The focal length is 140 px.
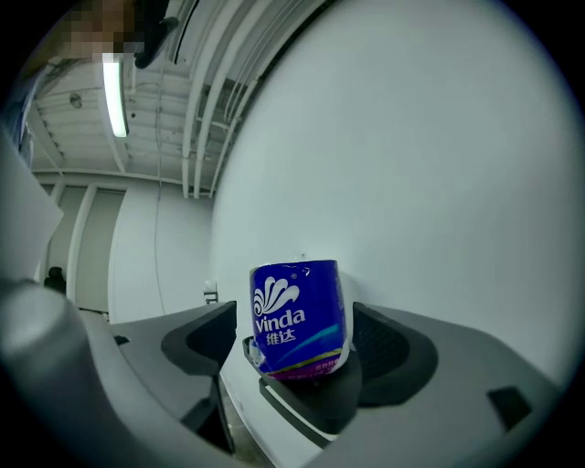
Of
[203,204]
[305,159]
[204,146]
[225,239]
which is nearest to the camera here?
[305,159]

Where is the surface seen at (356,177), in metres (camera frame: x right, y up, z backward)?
(0.078, 0.070, -0.152)

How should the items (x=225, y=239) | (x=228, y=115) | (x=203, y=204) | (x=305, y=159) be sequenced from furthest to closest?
1. (x=203, y=204)
2. (x=228, y=115)
3. (x=225, y=239)
4. (x=305, y=159)

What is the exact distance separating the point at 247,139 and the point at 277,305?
94.8 cm

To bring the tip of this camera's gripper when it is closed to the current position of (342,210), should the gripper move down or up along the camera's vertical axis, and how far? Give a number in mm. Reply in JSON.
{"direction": "up", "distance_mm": 84}

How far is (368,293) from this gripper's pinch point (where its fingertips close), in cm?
8.9

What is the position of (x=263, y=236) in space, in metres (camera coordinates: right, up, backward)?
(-0.072, -0.002, -0.346)

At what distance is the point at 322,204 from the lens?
195 mm

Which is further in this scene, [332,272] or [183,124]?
[183,124]

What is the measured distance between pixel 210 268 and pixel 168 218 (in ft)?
3.700

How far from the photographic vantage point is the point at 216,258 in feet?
3.816

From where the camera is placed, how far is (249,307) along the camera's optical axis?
39.4 cm

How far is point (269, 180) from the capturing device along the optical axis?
1.173 feet

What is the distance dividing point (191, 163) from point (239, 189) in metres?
1.461

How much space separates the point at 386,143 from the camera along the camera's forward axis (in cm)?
12.0

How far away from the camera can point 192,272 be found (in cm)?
177.3

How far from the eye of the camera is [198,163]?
135.6 centimetres

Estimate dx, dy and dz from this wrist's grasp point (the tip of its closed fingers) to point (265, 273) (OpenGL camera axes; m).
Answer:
(-0.015, 0.021, -0.006)

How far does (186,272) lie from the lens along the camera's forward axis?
1714mm

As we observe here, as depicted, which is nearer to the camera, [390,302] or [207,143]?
[390,302]

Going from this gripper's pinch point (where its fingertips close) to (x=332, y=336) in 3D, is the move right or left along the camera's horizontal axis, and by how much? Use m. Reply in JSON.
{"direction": "right", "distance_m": 0.040}

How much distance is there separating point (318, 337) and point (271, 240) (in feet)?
0.784

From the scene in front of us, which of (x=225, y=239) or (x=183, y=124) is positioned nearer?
(x=225, y=239)

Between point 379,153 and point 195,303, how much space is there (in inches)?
95.18

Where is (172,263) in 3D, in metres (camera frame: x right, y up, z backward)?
(-1.757, -0.411, -1.632)

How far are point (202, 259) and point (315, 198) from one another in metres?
2.271

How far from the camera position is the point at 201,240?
6.511 feet
